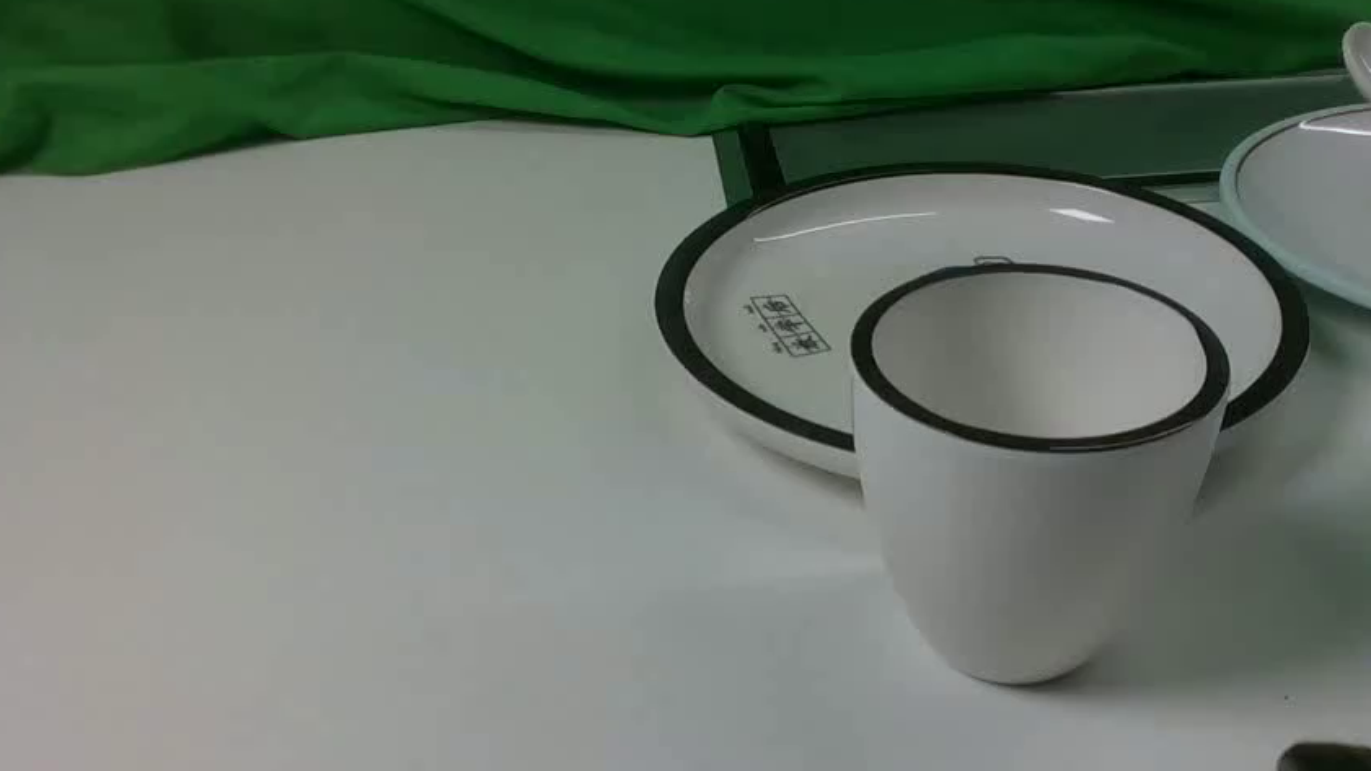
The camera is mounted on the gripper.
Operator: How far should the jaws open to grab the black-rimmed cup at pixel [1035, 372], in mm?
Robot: 68 mm
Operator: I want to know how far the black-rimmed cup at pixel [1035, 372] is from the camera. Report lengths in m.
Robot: 0.335 m
